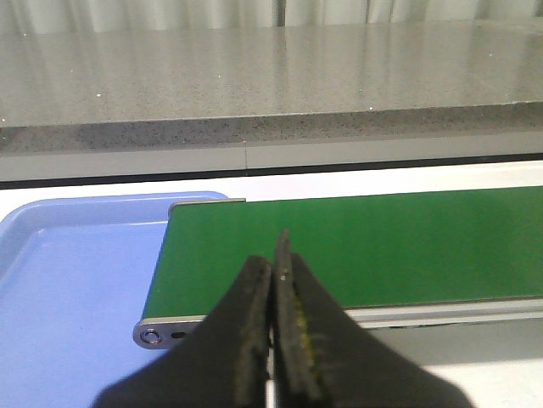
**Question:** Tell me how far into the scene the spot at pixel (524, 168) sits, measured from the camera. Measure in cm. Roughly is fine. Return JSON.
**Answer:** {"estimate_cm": 63}

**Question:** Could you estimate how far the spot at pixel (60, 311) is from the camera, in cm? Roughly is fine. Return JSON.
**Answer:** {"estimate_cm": 39}

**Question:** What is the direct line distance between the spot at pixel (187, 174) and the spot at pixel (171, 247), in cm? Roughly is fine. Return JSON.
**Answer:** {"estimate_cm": 25}

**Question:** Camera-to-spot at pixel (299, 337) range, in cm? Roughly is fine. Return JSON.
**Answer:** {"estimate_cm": 7}

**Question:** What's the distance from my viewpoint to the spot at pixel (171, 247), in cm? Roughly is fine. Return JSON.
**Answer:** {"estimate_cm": 37}

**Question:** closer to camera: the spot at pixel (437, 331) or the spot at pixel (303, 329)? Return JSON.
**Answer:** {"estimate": "spot at pixel (303, 329)"}

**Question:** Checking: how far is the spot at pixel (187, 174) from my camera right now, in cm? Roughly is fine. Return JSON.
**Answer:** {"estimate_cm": 60}

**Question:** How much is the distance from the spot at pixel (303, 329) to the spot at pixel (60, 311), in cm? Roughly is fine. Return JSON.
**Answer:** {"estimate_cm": 39}

